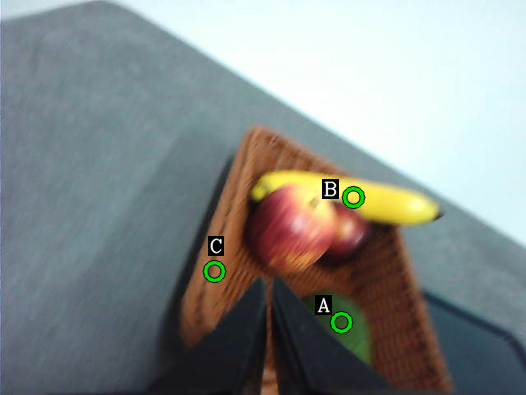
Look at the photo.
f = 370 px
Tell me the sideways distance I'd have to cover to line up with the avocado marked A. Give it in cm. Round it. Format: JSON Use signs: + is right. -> {"right_cm": 5}
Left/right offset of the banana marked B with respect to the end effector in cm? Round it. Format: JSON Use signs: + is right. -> {"right_cm": 9}
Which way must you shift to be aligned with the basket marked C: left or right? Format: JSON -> {"value": "left"}
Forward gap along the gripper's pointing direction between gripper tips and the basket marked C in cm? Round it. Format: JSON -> {"value_cm": 8}
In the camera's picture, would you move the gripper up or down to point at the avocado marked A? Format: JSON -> {"value": "down"}
